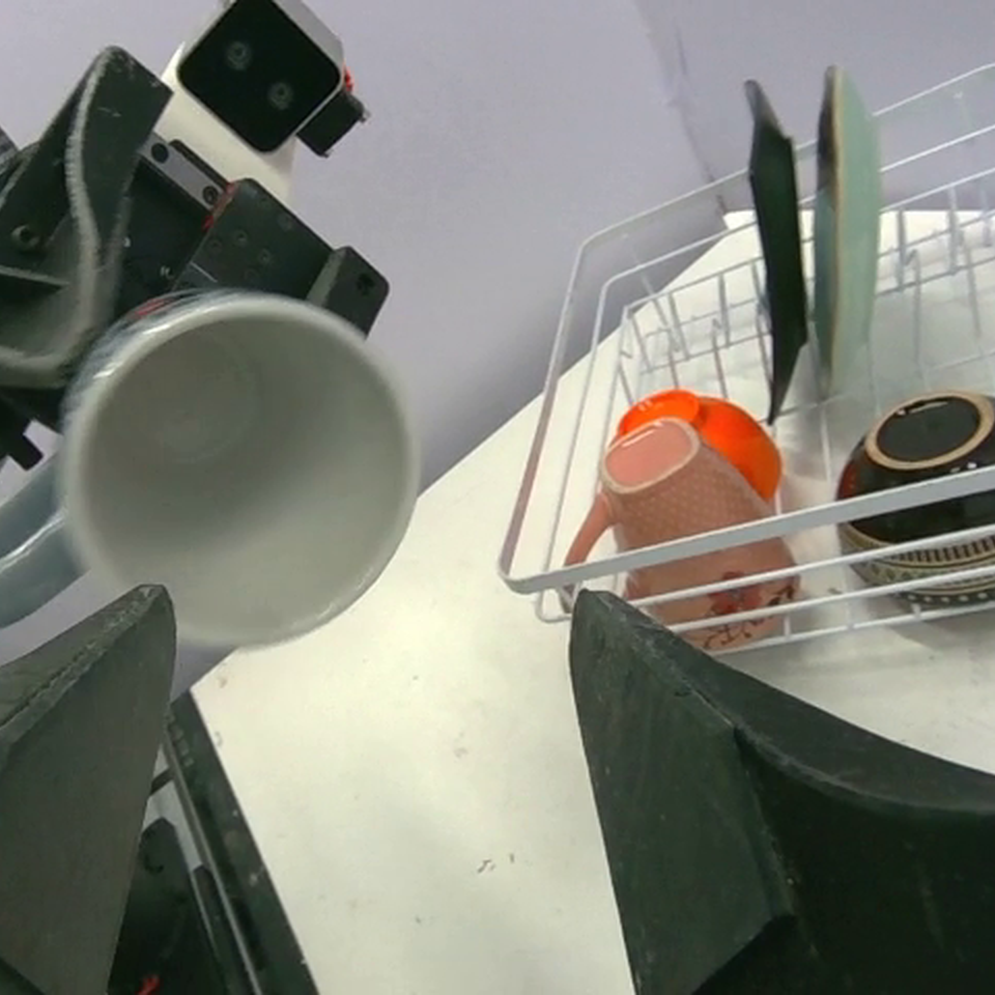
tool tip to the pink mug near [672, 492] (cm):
31.0
